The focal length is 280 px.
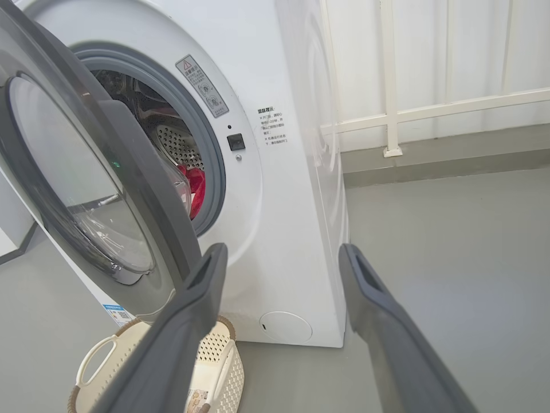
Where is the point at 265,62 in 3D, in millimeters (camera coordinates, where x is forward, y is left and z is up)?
(298, 11, 156)

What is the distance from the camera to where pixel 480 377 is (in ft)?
1.455

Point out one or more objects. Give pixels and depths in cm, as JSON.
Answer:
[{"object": "grey seal", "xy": [214, 171], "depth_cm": 40.4}]

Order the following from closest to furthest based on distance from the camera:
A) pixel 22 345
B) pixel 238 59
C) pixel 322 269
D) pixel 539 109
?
pixel 238 59, pixel 322 269, pixel 22 345, pixel 539 109

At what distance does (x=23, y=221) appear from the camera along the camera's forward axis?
1.487 metres

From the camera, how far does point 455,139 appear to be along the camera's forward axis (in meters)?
1.068

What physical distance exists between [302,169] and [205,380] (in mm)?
471

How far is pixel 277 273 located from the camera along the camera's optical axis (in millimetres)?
460

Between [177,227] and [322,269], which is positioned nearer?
[177,227]

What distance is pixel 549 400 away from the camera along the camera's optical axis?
38.9 cm

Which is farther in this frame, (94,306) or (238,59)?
(94,306)

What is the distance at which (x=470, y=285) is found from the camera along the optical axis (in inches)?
23.56

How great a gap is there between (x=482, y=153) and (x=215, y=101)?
96.8cm

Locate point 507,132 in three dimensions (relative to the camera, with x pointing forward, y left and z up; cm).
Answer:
(101.2, -85.9, 27.5)

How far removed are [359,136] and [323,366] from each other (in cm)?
85.0

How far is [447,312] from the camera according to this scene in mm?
559

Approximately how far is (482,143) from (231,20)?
1060 millimetres

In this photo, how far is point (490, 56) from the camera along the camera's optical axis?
0.875 meters
